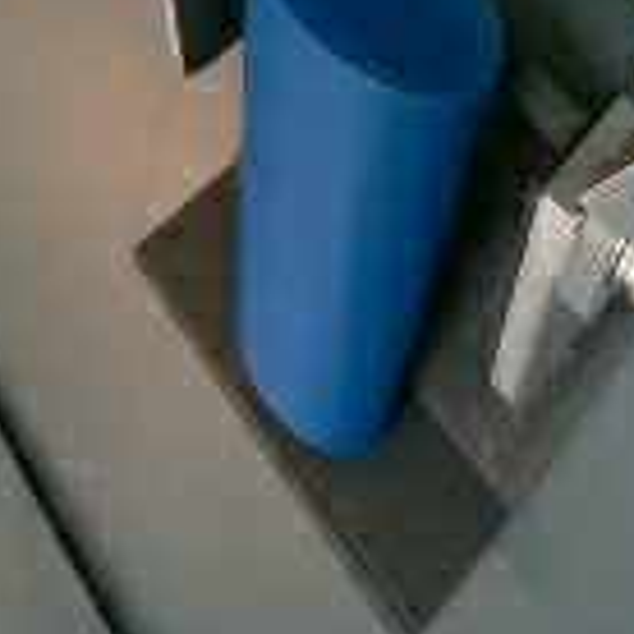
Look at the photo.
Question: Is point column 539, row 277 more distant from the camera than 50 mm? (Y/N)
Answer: Y

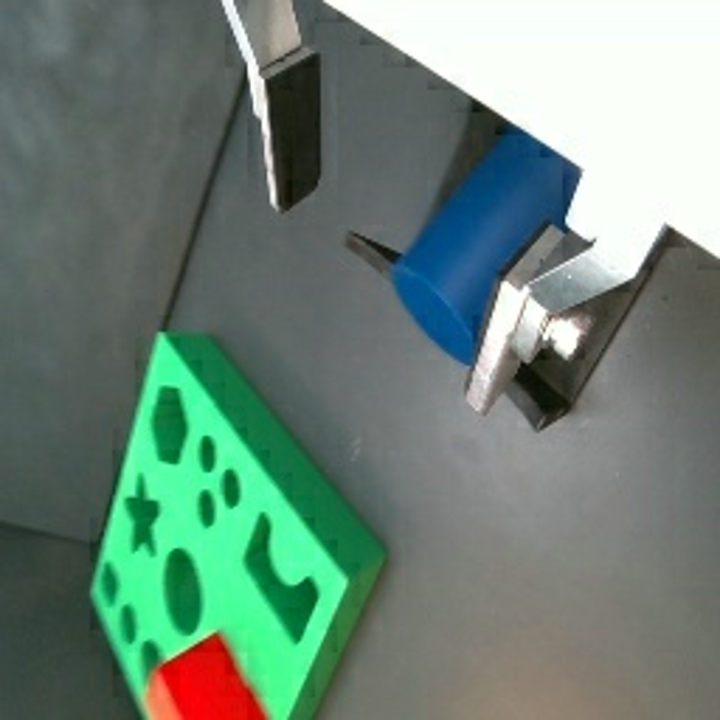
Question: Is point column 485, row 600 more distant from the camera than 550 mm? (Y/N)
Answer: N

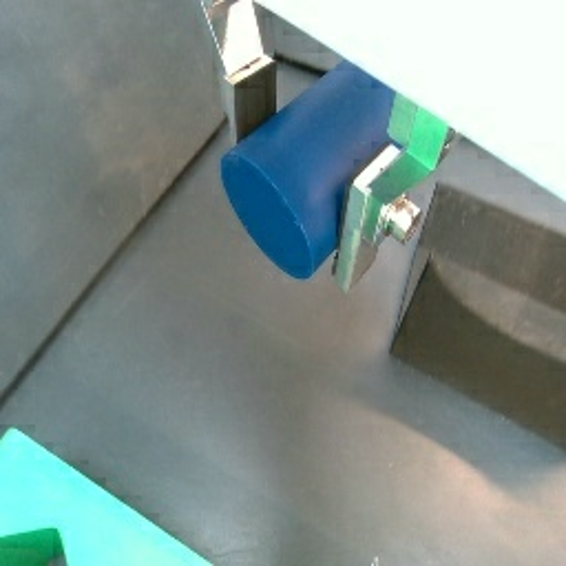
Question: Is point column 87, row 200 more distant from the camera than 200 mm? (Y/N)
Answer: Y

